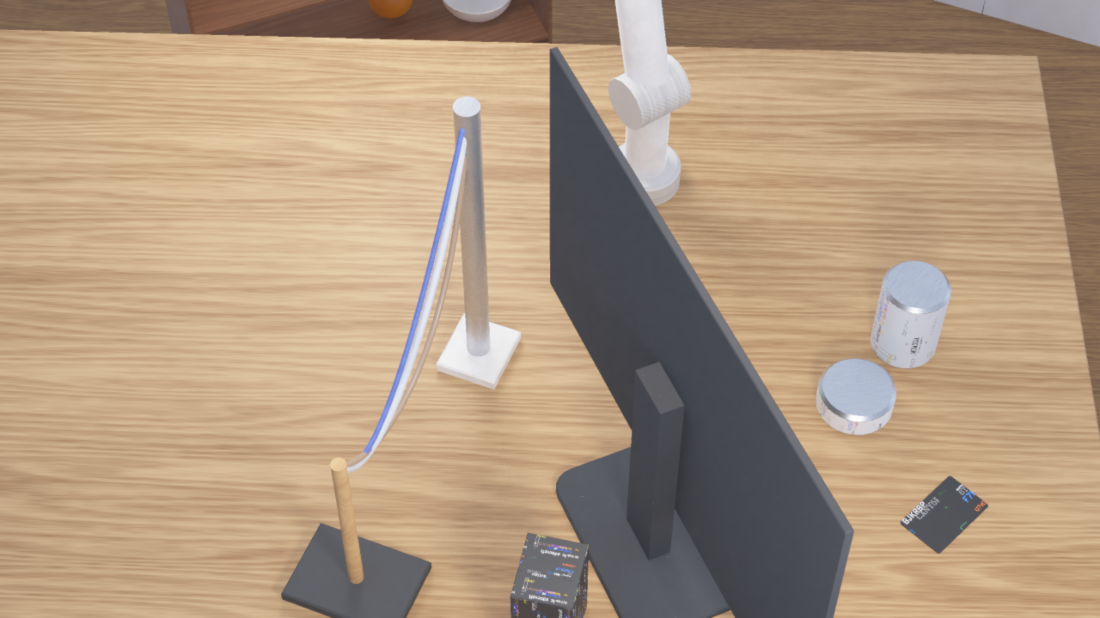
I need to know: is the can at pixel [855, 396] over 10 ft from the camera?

No.

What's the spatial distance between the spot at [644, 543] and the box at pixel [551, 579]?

0.5 ft.

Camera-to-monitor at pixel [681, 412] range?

5.9 ft.

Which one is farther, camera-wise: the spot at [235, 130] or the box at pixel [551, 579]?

The spot at [235, 130].

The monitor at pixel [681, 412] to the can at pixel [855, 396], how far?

1.2 ft.

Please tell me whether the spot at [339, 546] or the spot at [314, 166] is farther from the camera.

The spot at [314, 166].

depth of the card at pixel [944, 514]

6.8 ft.

